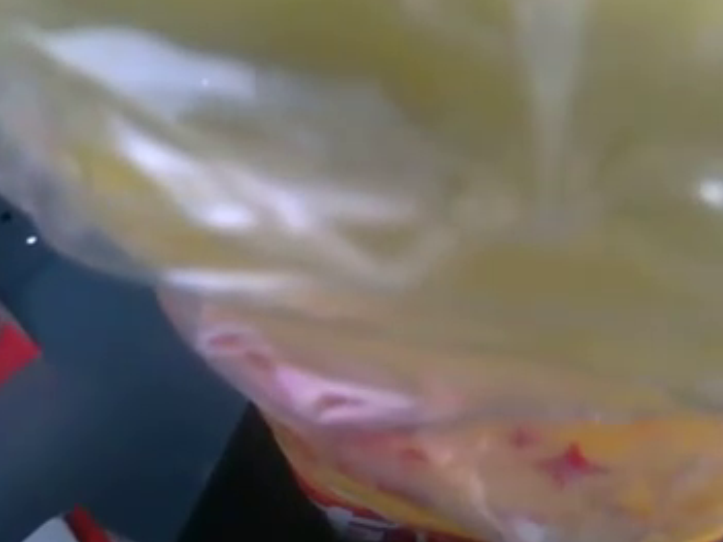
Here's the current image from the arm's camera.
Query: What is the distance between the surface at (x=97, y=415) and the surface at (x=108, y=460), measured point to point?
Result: Close to 2.4 cm.
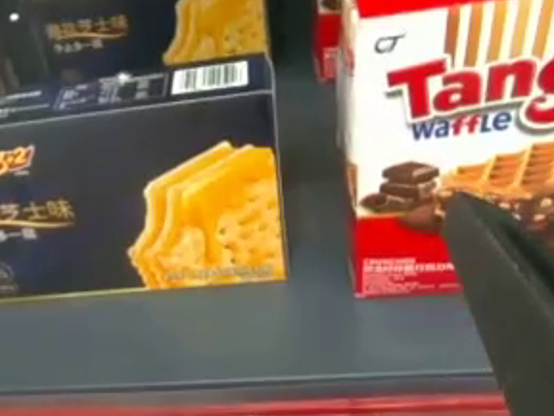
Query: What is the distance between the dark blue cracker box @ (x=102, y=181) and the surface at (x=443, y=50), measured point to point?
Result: Close to 14.0 cm.
